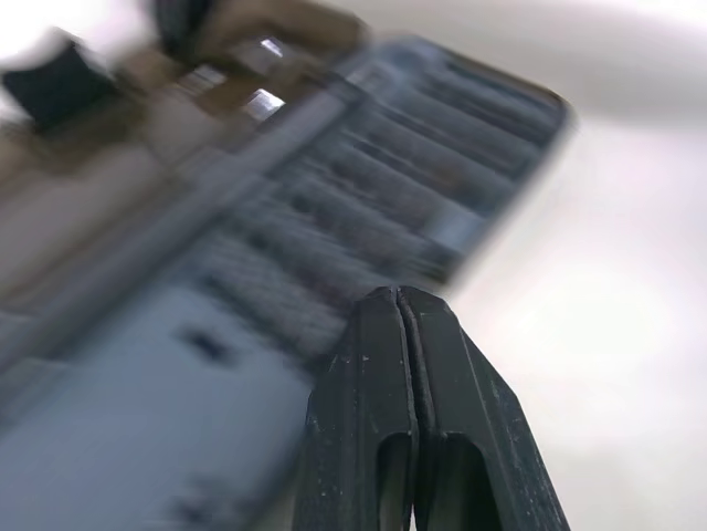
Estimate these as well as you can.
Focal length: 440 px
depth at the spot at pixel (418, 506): 6.2cm
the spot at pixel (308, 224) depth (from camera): 12.1cm
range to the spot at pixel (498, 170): 12.8cm
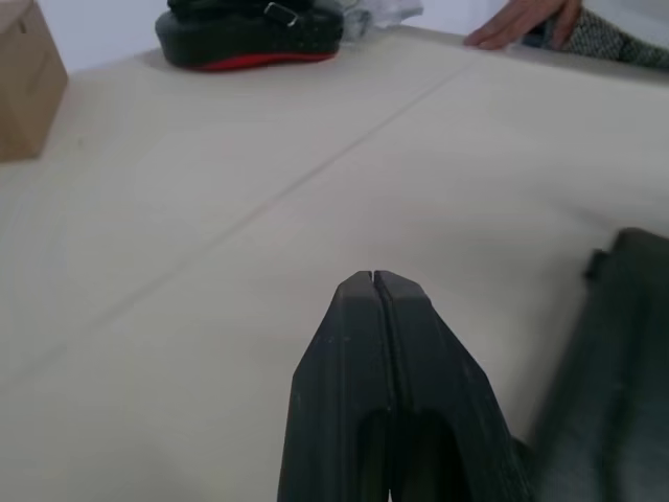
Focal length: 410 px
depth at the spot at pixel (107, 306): 22.5cm
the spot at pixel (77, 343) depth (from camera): 20.7cm
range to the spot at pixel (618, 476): 14.0cm
